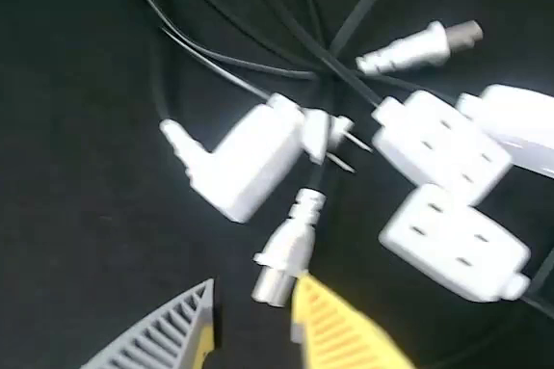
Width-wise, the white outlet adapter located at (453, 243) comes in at 0.03 meters.
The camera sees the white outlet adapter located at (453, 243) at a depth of 0.18 meters.
